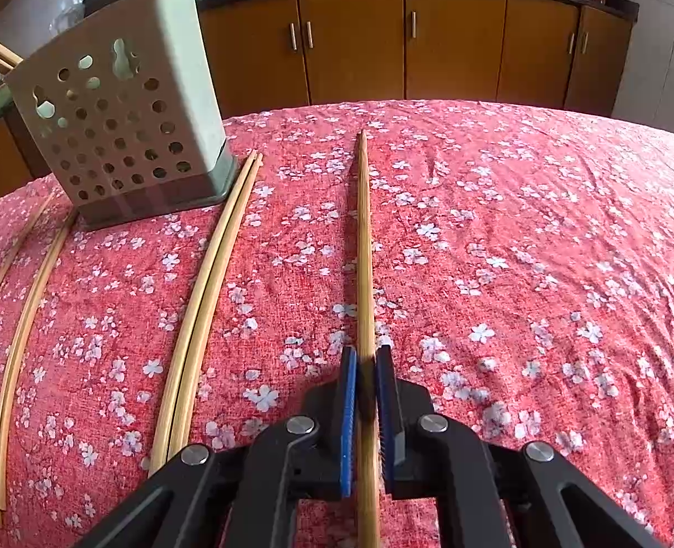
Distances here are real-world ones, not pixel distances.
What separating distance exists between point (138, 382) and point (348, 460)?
0.112 metres

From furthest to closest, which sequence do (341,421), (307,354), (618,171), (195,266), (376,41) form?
(376,41) → (618,171) → (195,266) → (307,354) → (341,421)

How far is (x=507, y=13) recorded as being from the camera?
925 mm

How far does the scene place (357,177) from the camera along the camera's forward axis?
214mm

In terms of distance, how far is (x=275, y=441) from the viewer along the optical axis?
73 millimetres

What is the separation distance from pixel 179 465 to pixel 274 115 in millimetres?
297

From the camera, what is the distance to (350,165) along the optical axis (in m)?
0.224

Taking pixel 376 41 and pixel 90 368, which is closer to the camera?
pixel 90 368

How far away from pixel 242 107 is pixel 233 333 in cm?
131.6

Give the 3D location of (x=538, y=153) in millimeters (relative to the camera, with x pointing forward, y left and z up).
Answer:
(223, -156, 95)

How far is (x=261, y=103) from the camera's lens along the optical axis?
1.217m

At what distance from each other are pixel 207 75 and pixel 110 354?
0.558 ft

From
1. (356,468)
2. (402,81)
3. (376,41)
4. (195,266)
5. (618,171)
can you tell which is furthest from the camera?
(402,81)

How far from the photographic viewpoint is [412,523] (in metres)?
0.090

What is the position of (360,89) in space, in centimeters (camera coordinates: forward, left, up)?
(121.0, -8.1, 72.7)

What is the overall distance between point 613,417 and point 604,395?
1.1 centimetres

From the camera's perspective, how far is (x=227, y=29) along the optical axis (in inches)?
37.68

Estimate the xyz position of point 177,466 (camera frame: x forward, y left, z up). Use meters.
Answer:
(0.063, 0.038, -0.044)

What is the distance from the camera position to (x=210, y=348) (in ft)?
0.465

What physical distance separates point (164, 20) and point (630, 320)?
0.902 feet

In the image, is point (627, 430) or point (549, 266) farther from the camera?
point (549, 266)

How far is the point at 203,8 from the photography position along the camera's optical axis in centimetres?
87.4

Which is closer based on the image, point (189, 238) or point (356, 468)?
point (356, 468)
